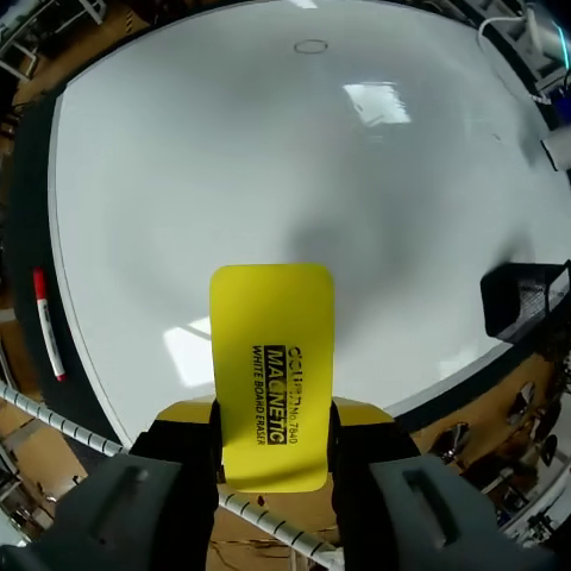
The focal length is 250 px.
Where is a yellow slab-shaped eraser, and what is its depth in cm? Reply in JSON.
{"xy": [273, 312], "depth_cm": 8.9}
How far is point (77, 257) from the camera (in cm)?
21.1
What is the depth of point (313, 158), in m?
0.201
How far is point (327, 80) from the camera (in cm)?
19.2
